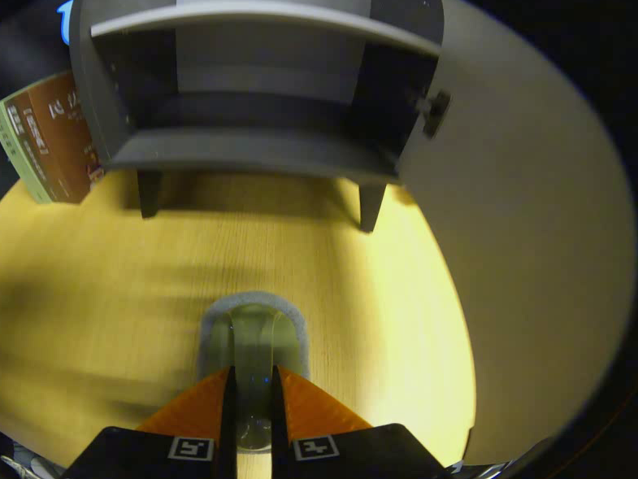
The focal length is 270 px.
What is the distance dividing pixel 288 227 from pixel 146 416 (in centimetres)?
31.0

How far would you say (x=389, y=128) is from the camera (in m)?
0.319

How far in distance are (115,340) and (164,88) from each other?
46.0cm

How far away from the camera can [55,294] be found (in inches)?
8.02

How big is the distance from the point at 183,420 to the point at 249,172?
40.3 centimetres

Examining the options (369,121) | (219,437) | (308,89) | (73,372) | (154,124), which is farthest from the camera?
(308,89)

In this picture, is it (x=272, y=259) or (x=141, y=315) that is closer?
(x=141, y=315)

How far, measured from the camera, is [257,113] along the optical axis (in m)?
0.356

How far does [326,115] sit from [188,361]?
44.8 centimetres

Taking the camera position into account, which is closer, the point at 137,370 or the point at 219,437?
the point at 219,437

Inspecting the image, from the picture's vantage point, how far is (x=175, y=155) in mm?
243

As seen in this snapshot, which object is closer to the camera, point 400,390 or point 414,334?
point 400,390

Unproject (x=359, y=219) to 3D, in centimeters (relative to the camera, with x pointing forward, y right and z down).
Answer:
(39.1, 6.1, -3.4)

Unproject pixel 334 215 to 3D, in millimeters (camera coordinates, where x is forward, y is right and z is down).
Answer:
(382, 23, -39)

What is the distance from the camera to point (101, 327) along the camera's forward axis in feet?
0.670

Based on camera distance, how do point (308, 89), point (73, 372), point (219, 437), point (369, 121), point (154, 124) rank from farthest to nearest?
point (308, 89) → point (369, 121) → point (154, 124) → point (73, 372) → point (219, 437)

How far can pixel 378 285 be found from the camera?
323mm

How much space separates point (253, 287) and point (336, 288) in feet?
0.318

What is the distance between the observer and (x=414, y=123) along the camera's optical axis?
0.825 feet

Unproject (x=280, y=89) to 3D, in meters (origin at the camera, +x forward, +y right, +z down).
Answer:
(0.466, -0.056, -0.357)

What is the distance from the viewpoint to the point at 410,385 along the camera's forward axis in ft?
0.819

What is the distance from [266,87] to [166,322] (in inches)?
20.34

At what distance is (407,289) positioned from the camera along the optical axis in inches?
12.98
